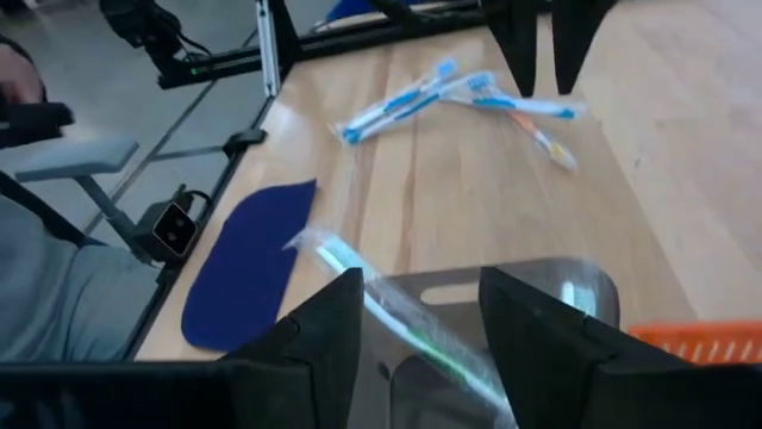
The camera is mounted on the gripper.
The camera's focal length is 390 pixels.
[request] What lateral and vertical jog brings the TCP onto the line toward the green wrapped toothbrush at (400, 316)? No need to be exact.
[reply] Left: 0cm, down: 7cm.
